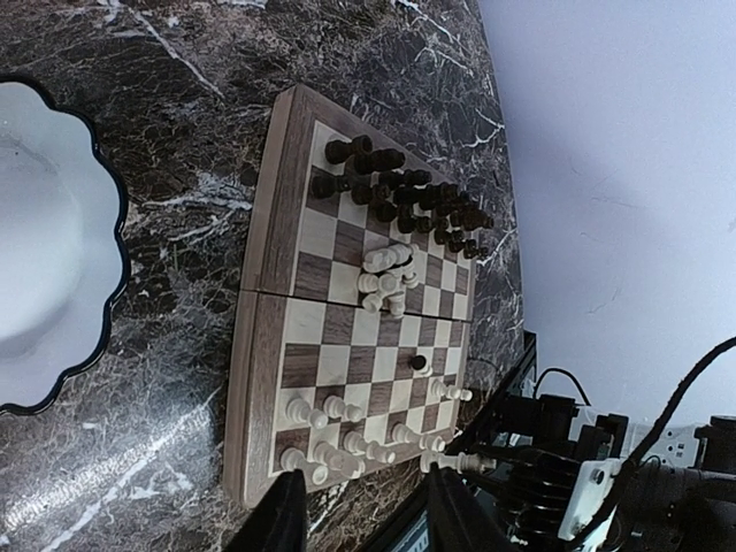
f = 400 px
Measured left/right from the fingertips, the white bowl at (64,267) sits 6 inches to the left.
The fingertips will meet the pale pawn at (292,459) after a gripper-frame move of 2 inches to the left, 5 inches down and 4 inches forward.
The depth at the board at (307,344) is 10 inches.
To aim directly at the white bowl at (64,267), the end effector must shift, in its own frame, up.
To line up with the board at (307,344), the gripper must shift left.
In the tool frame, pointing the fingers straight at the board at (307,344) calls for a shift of 1 inch to the left and 2 inches down.
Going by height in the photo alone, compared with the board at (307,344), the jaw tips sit lower.
